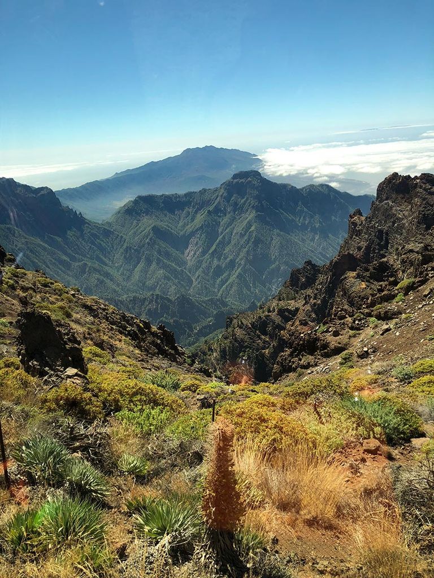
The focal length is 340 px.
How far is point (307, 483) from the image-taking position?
5078 mm

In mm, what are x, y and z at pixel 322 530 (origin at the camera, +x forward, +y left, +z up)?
(4477, -1397, -3192)

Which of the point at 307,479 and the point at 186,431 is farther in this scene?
the point at 186,431

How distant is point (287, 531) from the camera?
4414 mm

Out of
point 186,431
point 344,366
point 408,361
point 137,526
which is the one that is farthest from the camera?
point 344,366

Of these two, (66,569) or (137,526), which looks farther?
(137,526)

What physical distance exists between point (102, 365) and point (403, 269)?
34.1m

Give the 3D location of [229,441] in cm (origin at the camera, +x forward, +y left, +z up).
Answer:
(393, -14, -177)

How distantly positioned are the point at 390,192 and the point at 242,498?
82953 millimetres

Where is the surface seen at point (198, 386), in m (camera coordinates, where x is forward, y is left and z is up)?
(18.48, 1.00, -5.34)

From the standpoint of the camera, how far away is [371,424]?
745 cm

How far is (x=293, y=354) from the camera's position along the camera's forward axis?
38.7m

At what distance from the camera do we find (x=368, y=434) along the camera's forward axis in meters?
7.25

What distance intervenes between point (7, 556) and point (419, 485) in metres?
5.05

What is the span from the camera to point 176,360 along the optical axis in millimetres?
35312

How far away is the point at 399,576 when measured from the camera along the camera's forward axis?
3.38 meters

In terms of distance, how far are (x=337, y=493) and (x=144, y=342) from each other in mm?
30201

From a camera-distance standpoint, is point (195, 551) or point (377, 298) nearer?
point (195, 551)

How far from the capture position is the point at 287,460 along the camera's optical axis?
228 inches

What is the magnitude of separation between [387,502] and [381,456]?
2.02 meters

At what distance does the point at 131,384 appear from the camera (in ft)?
32.7

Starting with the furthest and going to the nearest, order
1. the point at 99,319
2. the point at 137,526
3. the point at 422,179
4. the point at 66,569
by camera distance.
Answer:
the point at 422,179
the point at 99,319
the point at 137,526
the point at 66,569

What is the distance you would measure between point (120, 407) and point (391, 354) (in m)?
17.7
